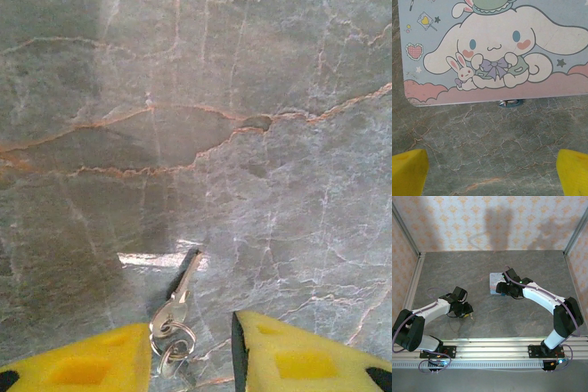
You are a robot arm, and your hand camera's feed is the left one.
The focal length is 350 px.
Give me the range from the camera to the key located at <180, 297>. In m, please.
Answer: The camera is 0.111 m from the key located at <180, 297>.
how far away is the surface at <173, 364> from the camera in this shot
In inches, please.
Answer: It's about 4.9 in away.
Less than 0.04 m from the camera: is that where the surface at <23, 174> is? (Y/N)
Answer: N
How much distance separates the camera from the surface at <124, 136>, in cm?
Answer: Roughly 8.6 cm.
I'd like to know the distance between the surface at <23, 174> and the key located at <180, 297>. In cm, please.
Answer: Just about 6.0 cm.
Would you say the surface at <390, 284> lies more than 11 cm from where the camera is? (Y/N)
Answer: Y
